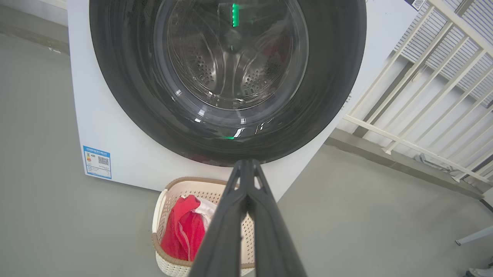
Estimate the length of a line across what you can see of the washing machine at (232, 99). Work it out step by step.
Physical size ≈ 65.2 cm
Opposite edges: (74, 99), (356, 99)
Size in the image = 356 − 74 = 282 px
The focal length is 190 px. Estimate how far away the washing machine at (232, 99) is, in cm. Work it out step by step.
Distance from the camera = focal length × physical size / size in the image = 190 × 65.2 / 282 = 43.9 cm
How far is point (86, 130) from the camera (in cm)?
46.1
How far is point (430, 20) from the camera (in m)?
1.061
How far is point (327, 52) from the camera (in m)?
0.346
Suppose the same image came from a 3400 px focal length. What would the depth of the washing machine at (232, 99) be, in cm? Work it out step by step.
Distance from the camera = focal length × physical size / size in the image = 3400 × 65.2 / 282 = 786.1 cm
